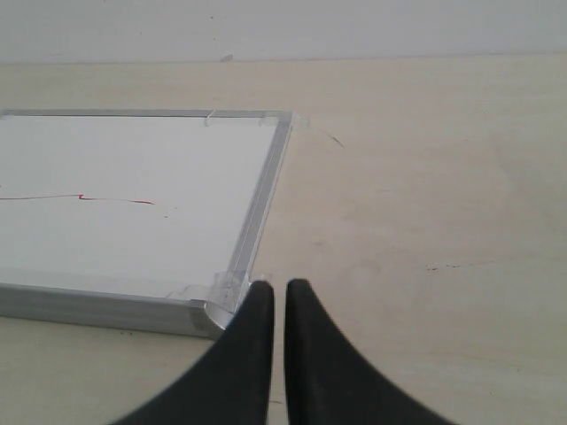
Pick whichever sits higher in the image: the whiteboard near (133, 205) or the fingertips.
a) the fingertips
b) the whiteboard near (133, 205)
b) the whiteboard near (133, 205)
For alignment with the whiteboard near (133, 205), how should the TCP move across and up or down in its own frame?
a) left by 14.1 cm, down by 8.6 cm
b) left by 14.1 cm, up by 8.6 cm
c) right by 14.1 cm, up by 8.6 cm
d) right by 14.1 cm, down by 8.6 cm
a) left by 14.1 cm, down by 8.6 cm
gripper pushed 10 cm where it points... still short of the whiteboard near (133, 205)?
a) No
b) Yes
b) Yes
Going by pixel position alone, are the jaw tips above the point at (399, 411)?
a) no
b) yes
b) yes
